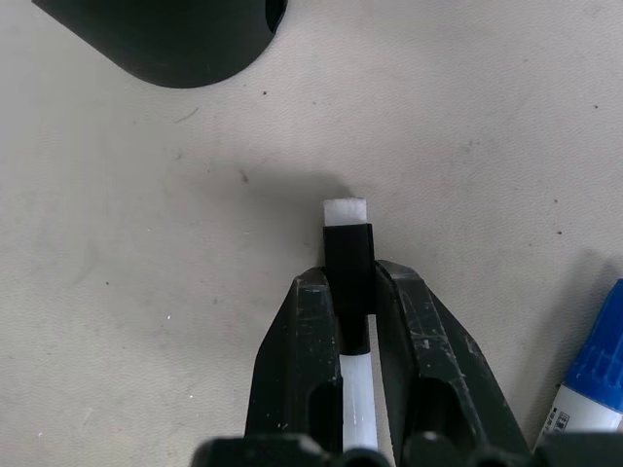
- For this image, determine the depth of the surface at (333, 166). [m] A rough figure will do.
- about 0.12 m
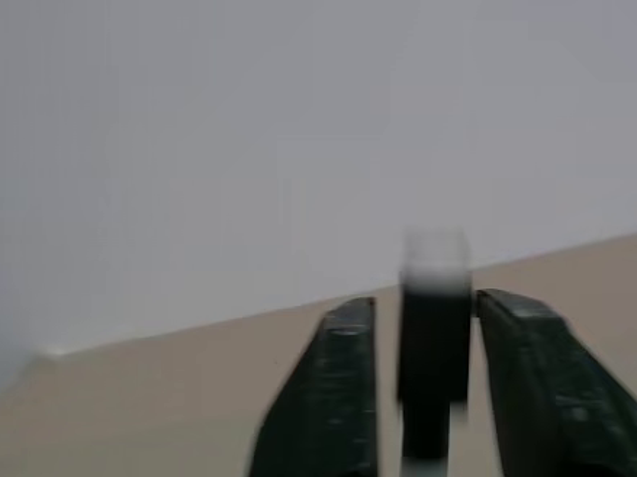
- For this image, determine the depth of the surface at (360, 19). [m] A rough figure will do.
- about 0.54 m
